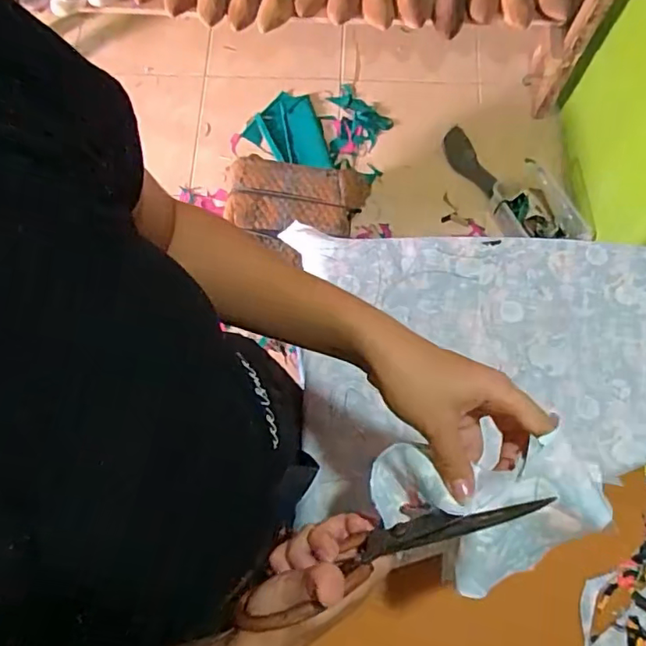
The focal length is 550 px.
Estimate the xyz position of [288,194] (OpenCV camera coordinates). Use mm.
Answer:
(-77, -283, 1211)

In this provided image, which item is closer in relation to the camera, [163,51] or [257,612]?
[257,612]

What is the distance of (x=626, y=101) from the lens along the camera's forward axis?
1.311 meters

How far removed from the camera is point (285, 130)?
1589mm

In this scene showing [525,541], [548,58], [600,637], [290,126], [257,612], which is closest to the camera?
[257,612]

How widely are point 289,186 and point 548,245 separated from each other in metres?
0.677

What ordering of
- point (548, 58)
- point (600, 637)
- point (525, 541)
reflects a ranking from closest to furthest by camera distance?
point (525, 541) < point (600, 637) < point (548, 58)

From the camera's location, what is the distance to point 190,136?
1.601m

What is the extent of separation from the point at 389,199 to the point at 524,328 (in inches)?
38.04

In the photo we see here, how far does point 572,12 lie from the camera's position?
1.355m

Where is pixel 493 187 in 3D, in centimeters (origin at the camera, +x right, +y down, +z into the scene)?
(45.2, -35.9, 145.6)

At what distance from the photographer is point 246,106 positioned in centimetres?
162.4

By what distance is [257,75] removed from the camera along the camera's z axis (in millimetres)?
1658

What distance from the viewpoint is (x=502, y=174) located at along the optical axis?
1.484 m

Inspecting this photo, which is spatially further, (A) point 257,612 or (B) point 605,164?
(B) point 605,164

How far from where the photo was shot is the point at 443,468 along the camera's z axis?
338 mm

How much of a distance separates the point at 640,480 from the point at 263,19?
51.60 inches

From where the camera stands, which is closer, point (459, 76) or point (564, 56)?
point (564, 56)

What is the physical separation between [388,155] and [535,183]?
40.3 cm

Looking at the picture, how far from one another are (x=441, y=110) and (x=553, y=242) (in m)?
1.069

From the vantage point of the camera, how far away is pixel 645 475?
589 millimetres

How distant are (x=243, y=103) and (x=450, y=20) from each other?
24.79 inches

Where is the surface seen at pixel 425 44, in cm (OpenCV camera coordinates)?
(31.8, -86.5, 170.2)
